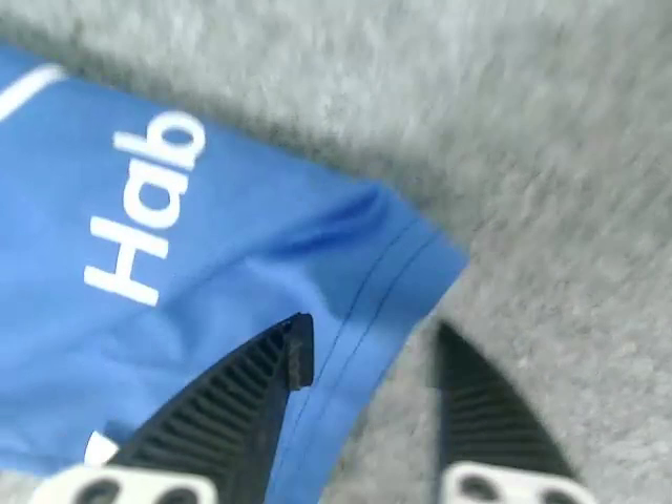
- Can you measure the spot at pixel (610, 286) to the spot at pixel (263, 302)?
(A) 17.9 cm
(B) 10.5 cm
(C) 30.7 cm
- (B) 10.5 cm
- Depth to the spot at pixel (539, 277), please.
(A) 9.9 cm
(B) 4.7 cm
(C) 14.4 cm
(D) 6.8 cm
- (C) 14.4 cm
- How distant is the spot at pixel (454, 165) from the spot at pixel (217, 345)?
(A) 12.2 cm
(B) 17.5 cm
(C) 8.5 cm
- (C) 8.5 cm
- How far back from the lens is the spot at pixel (454, 165)?
(A) 13.0 cm
(B) 20.9 cm
- (A) 13.0 cm
- What is the distance between the camera and the spot at pixel (605, 134)?
(A) 12.6 cm
(B) 18.6 cm
(C) 27.6 cm
- (A) 12.6 cm
